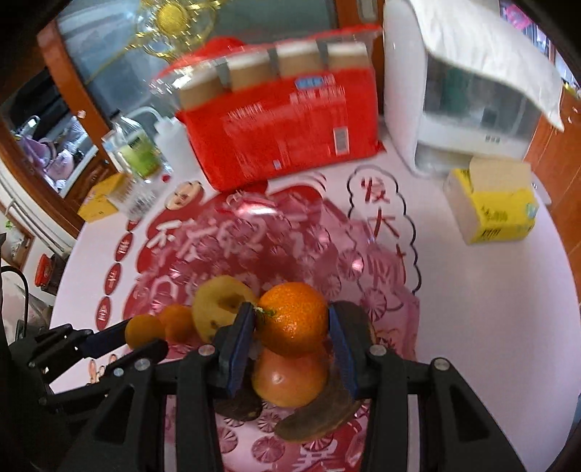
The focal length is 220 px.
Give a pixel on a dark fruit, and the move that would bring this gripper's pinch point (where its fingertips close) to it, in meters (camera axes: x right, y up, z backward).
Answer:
[240,405], offset (-0.043, -0.090, -0.016)

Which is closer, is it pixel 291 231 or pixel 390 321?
pixel 390 321

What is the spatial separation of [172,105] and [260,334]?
0.30m

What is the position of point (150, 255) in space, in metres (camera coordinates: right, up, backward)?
(-0.231, -0.008, -0.311)

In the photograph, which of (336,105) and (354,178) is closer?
(336,105)

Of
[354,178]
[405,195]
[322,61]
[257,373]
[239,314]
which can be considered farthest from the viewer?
[354,178]

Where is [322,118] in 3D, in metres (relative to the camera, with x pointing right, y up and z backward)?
(0.041, 0.177, -0.258)

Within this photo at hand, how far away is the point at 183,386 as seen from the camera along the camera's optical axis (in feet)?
0.19

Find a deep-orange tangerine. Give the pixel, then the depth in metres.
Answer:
(293,320), 0.109 metres

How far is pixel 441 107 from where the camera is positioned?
178 millimetres

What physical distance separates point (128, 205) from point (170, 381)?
41.5cm

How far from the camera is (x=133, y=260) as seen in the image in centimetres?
31.4

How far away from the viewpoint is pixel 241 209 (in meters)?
0.23

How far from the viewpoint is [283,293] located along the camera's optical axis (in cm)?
11.9

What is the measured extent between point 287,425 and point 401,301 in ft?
0.43

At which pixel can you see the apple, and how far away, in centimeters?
(289, 376), 14.2 centimeters

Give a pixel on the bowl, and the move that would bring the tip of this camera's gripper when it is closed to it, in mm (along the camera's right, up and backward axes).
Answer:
(363,232), offset (62, 51, -57)

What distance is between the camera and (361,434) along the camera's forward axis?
0.15 metres

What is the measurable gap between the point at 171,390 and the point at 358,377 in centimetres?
7.0

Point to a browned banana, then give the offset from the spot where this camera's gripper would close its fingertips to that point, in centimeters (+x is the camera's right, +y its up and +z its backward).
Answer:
[320,418], offset (1.9, -8.1, 0.8)

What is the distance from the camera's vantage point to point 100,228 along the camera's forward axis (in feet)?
1.30

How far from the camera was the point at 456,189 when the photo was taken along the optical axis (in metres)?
0.23
